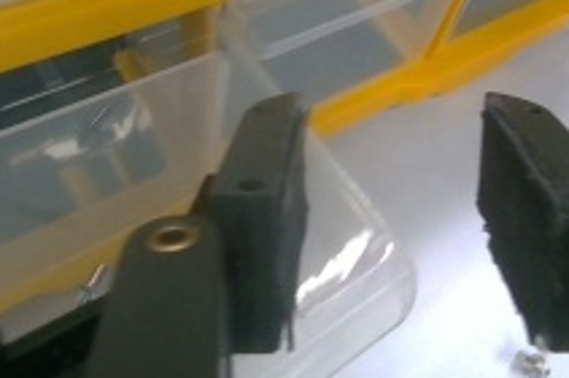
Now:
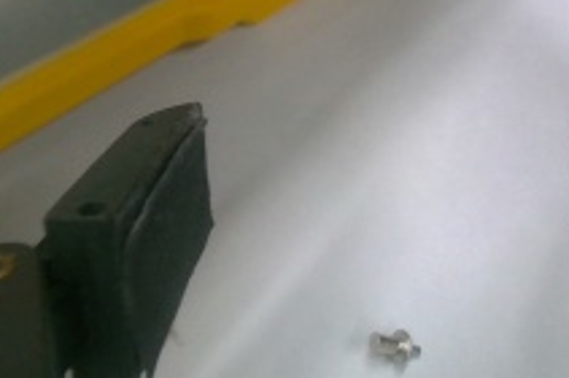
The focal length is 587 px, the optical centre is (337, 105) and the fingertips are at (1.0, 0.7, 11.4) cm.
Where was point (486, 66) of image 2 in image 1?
out of view
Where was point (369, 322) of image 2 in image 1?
[515, 342]
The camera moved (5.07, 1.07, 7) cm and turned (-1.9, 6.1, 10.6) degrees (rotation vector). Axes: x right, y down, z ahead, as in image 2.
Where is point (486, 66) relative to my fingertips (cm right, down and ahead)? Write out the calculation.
In image 1: out of view, so can't triangulate
Estimated depth ~ 24.8 cm
Right of the camera = (x - centre x) * depth / focal length = (486 - 337) * 24.8 / 587 = 6.3 cm
Down from the camera = (y - centre y) * depth / focal length = (66 - 105) * 24.8 / 587 = -1.6 cm
From the fingertips = (right, down, depth) - fingertips = (6.3, -1.6, 24.8) - (1.0, 0.7, 11.4) = (5.3, -2.3, 13.4) cm
Between the fingers? no
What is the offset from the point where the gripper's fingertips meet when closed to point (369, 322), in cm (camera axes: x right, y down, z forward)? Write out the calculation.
In image 1: (515, 342)
Lens distortion: small
With the camera's turn undone = (515, 342) rotated by (1.9, -6.1, -10.6) degrees = (484, 284)
Parallax in x = 484 - 369 = 115 px
Pixels from centre = 484 - 337 = 147 px
Depth = (focal length * move right - pixels from centre * move ahead) / parallax = (587 * 5.07 - 147 * 7) / 115 = (2976.09 - 1029) / 115 = 1947.09 / 115 = 16.9 cm
Right of the camera = (x - centre x) * depth / focal length = (369 - 337) * 16.9 / 587 = 0.9 cm
Down from the camera = (y - centre y) * depth / focal length = (322 - 105) * 16.9 / 587 = 6.2 cm
From the fingertips = (right, down, depth) - fingertips = (0.9, 6.2, 16.9) - (1.0, 0.7, 11.4) = (-0.1, 5.5, 5.5) cm
Between the fingers? no
